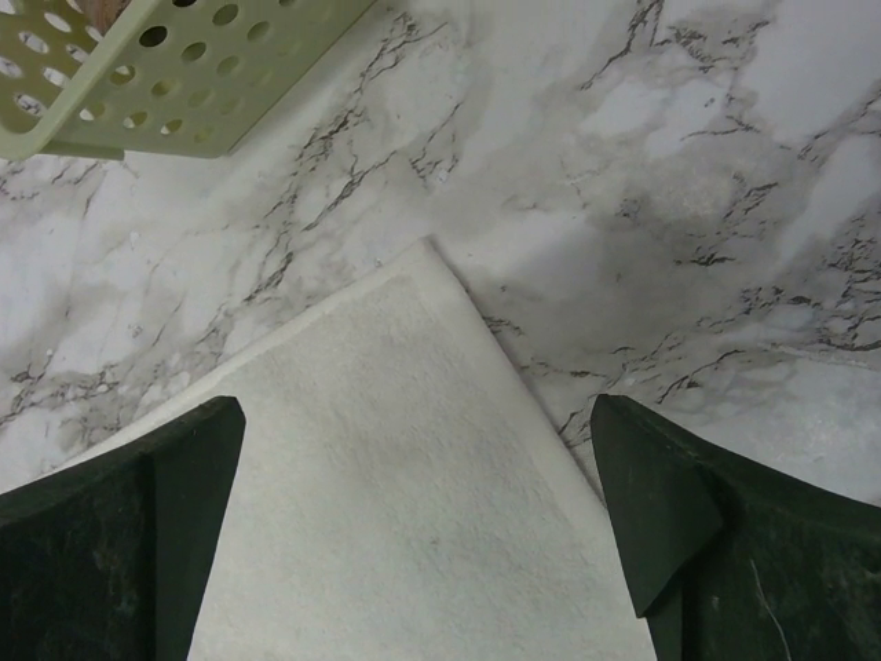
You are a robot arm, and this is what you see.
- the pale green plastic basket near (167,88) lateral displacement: 7.6 centimetres left
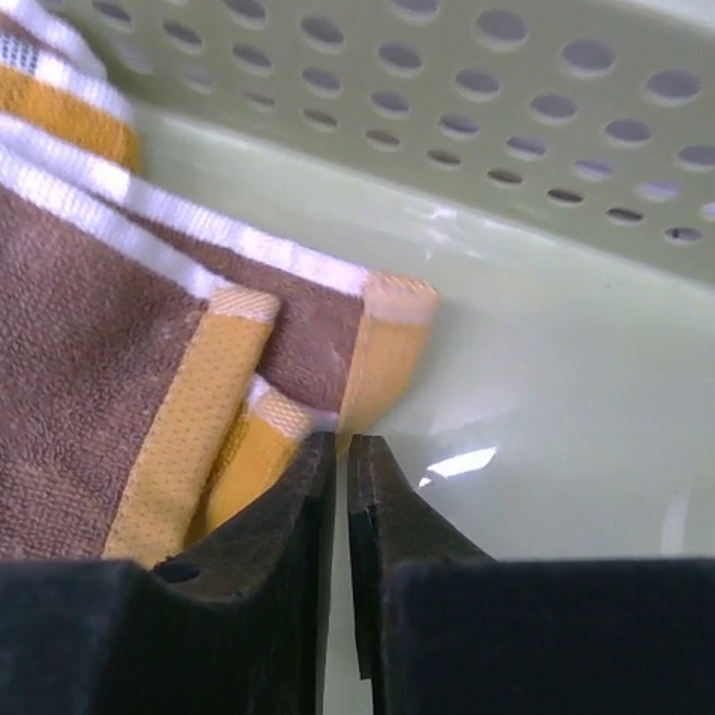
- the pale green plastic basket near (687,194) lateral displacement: 7.3 centimetres right
